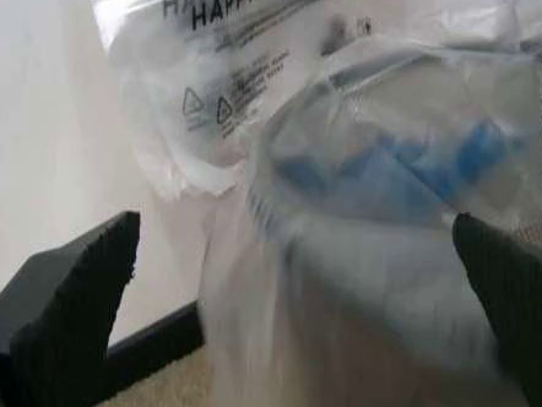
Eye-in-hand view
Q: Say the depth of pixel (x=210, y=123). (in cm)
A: It's 35.3 centimeters away.
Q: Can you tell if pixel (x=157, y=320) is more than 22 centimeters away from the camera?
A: yes
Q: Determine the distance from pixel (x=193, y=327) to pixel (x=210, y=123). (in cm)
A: Somewhere around 21.7 centimeters.
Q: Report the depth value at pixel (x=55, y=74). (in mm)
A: Looks like 350 millimeters.
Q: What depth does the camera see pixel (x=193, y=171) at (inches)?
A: The depth is 13.8 inches.
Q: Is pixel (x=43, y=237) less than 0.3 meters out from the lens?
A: no
